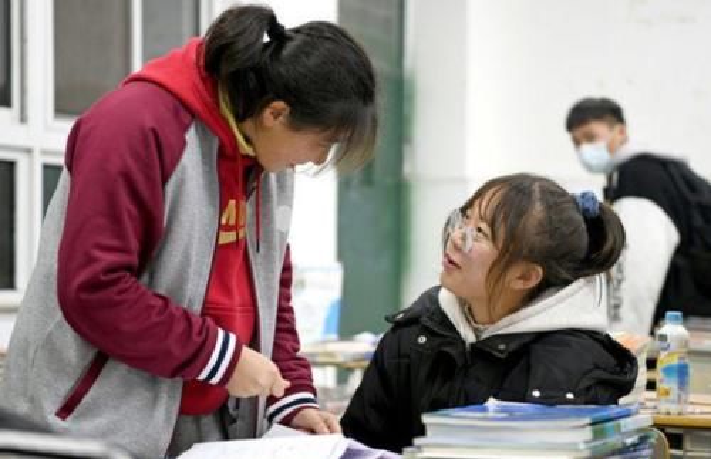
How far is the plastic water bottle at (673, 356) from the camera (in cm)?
315.7
